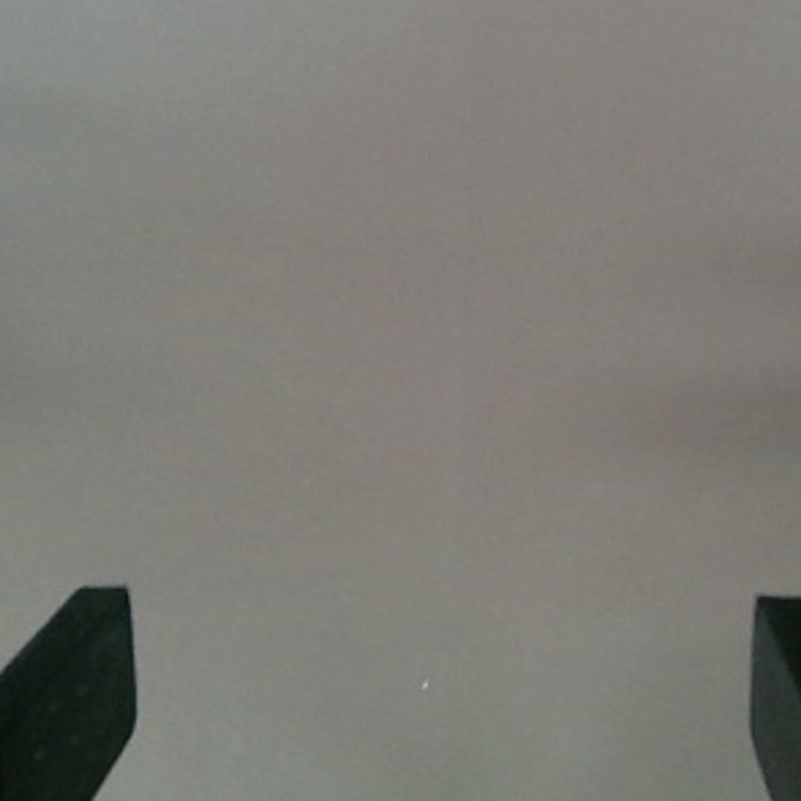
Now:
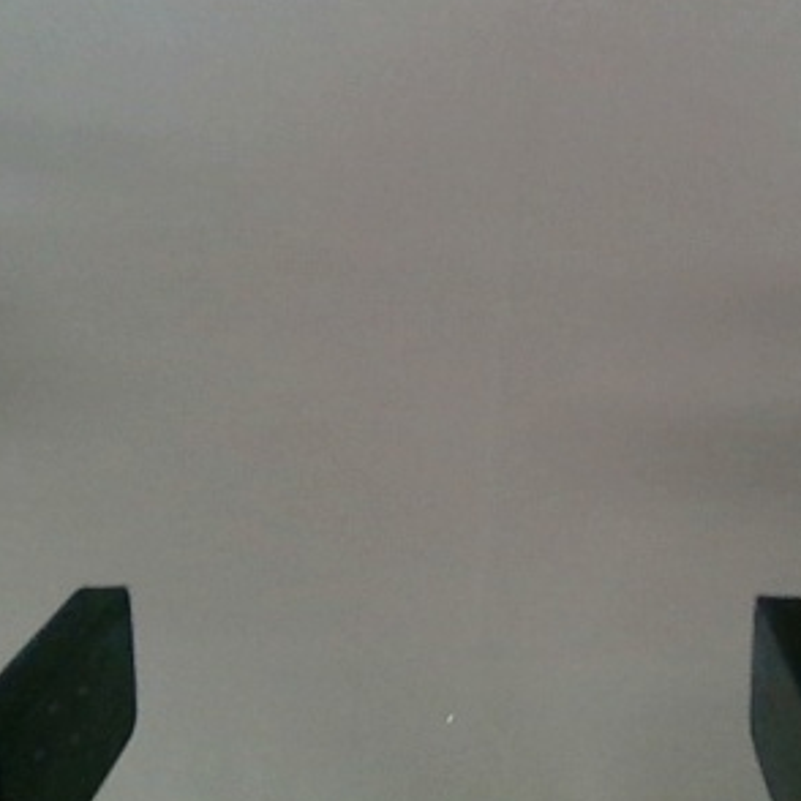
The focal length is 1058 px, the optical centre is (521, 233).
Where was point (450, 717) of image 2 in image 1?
[421, 685]
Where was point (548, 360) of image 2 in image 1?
[506, 325]
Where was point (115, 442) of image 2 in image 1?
[74, 420]
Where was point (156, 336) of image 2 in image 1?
[110, 312]
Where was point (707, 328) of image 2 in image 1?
[664, 288]
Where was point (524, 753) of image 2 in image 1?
[496, 718]
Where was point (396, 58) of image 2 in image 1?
[340, 23]
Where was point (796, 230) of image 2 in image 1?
[752, 186]
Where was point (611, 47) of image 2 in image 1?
[558, 5]
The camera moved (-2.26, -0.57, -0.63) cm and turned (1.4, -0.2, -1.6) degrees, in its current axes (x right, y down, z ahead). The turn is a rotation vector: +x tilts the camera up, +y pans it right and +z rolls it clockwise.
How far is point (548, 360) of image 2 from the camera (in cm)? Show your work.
In image 1: (506, 325)
Lens distortion: small
Corrected for the turn = (506, 325) rotated by (-1.4, 0.2, 1.6) degrees = (507, 351)
Shift in x = 507 - 548 = -41 px
Pixels from centre = 507 - 521 = -14 px
Depth = (focal length · move right - pixels from centre · move ahead) / shift = (1058 · (-2.26) - (-14) · (-0.63)) / (-41) = (-2391.08 - 8.82) / (-41) = -2399.9 / (-41) = 58.5 cm
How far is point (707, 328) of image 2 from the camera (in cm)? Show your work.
In image 1: (664, 288)
Lens distortion: small
Corrected for the turn = (664, 288) rotated by (-1.4, 0.2, 1.6) degrees = (666, 318)
Shift in x = 666 - 707 = -41 px
Pixels from centre = 666 - 521 = 145 px
Depth = (focal length · move right - pixels from centre · move ahead) / shift = (1058 · (-2.26) - 145 · (-0.63)) / (-41) = (-2391.08 - (-91.35)) / (-41) = -2299.73 / (-41) = 56.1 cm
